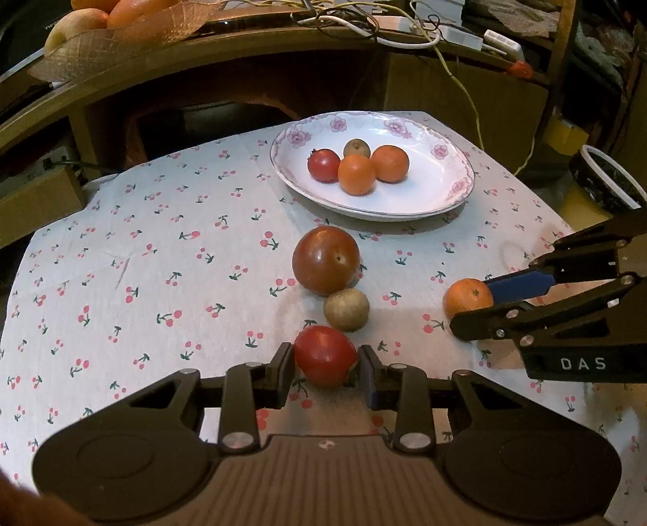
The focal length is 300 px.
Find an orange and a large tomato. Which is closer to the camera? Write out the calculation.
Orange: at (356, 172), depth ≈ 23.1 cm
Large tomato: at (324, 353), depth ≈ 14.1 cm
Comparison: 14.1 < 23.1
Answer: large tomato
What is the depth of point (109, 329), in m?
0.170
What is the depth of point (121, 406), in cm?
6.2
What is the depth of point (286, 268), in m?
0.210
